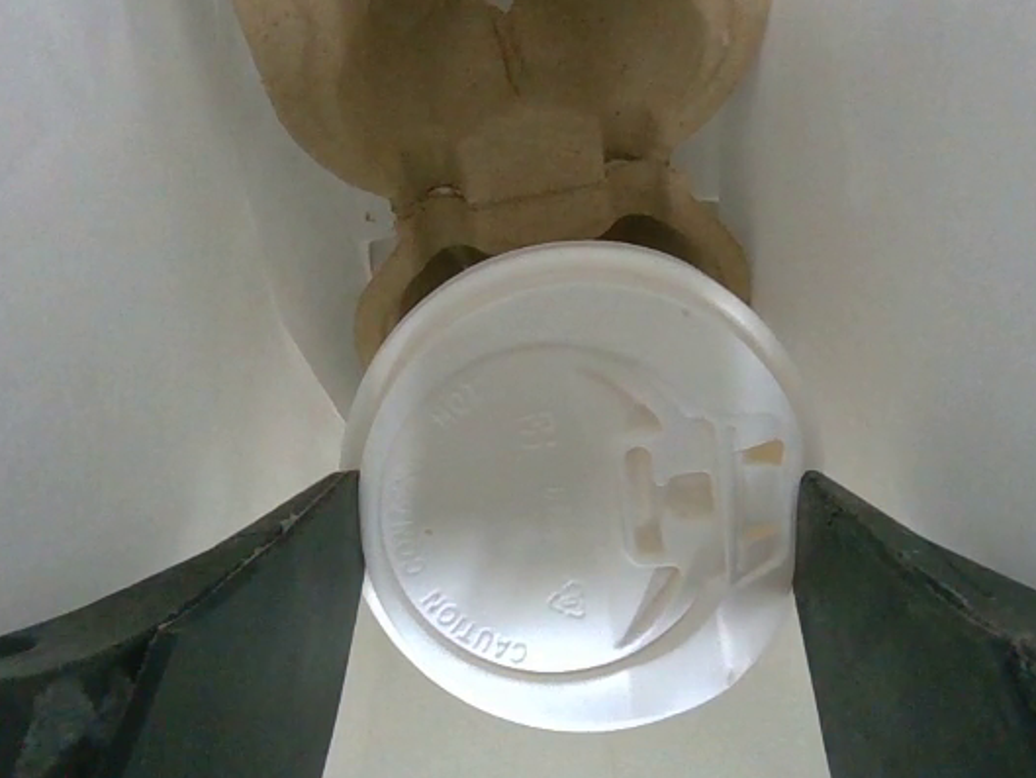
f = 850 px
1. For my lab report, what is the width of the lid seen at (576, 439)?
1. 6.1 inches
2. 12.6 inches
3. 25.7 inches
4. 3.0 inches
4. 3.0 inches
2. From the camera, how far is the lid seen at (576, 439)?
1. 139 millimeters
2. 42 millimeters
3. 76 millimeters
1. 139 millimeters
